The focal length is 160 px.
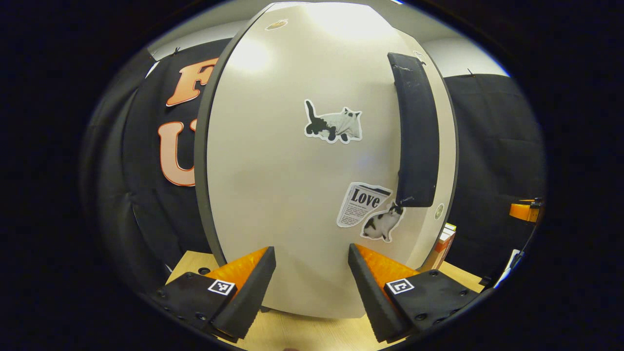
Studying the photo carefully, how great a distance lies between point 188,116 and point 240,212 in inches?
23.00

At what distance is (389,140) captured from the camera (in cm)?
14.4

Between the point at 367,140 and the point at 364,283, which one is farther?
the point at 367,140

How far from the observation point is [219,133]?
4.58 inches

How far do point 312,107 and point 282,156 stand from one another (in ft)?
0.186

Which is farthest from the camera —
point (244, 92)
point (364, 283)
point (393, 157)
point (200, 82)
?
point (200, 82)

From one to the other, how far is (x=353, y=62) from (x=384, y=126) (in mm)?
93

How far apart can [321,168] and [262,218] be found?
0.250ft

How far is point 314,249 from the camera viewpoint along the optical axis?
0.491 feet

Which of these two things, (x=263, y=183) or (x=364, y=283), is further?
(x=263, y=183)

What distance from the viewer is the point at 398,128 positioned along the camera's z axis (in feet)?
0.471

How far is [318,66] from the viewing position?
0.121 metres

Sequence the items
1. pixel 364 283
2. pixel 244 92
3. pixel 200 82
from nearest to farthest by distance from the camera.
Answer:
1. pixel 364 283
2. pixel 244 92
3. pixel 200 82

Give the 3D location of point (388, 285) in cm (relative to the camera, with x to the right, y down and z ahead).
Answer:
(4.7, 7.6, 6.4)

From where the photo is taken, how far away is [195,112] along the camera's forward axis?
0.424 m

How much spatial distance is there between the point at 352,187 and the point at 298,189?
5.2 centimetres

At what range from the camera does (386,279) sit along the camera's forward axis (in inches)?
3.02

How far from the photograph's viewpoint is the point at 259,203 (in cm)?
13.3

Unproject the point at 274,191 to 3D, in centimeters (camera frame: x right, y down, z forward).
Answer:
(-3.3, 1.5, 13.4)

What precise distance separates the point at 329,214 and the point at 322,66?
0.171 m

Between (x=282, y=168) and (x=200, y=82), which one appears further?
(x=200, y=82)

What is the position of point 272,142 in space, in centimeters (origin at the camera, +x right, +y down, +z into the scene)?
(-3.3, -3.3, 12.7)

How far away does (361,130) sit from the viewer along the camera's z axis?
0.138 metres
